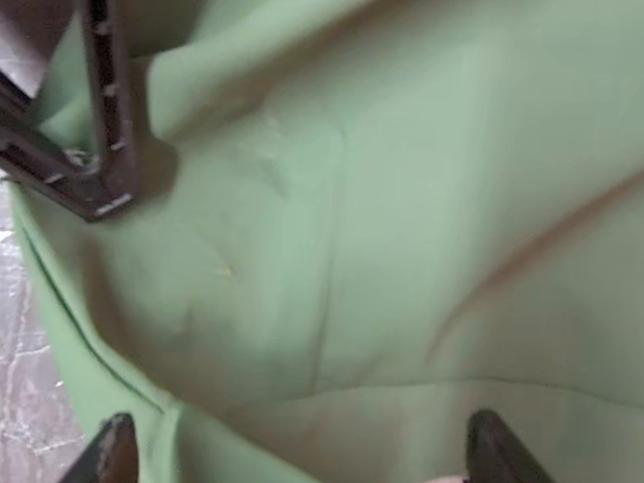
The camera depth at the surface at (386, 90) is 7 inches.
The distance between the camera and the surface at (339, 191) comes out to 7 inches.
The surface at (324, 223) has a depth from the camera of 7 inches.
